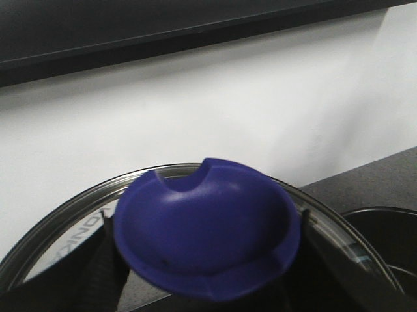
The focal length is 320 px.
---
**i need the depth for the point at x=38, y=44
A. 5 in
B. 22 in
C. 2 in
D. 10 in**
D. 10 in

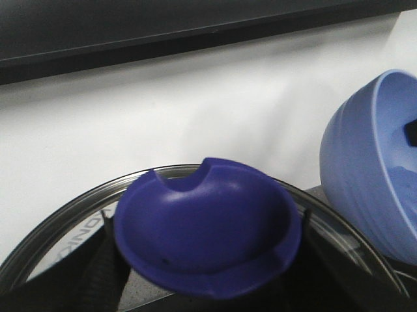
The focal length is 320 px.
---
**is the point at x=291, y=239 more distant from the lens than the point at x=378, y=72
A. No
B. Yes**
A. No

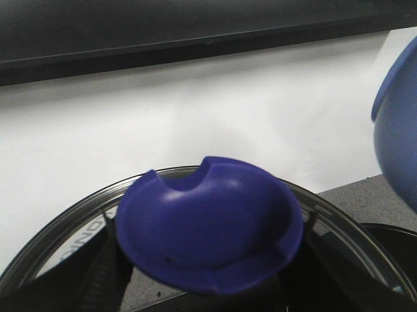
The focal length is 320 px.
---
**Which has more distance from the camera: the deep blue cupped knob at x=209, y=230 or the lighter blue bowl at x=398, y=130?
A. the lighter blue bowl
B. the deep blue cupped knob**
A. the lighter blue bowl

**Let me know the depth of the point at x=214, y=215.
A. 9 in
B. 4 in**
B. 4 in

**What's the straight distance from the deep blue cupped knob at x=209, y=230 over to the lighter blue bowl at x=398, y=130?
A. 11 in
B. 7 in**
B. 7 in

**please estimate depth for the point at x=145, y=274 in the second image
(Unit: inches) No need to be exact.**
3 in

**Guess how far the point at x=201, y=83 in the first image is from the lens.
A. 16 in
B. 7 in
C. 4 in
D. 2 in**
A. 16 in

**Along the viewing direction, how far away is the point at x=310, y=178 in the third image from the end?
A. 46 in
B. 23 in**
B. 23 in

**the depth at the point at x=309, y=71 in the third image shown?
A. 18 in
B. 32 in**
A. 18 in

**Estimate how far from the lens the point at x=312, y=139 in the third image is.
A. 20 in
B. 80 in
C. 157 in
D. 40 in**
A. 20 in

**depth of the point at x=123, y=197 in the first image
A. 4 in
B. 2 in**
A. 4 in

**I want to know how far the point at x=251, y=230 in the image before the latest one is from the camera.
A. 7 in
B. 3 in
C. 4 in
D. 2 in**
C. 4 in

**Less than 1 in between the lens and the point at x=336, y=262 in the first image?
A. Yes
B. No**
B. No

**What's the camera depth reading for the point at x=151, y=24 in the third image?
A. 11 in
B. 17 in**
A. 11 in

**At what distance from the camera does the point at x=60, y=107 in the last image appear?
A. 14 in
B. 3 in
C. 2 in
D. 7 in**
A. 14 in

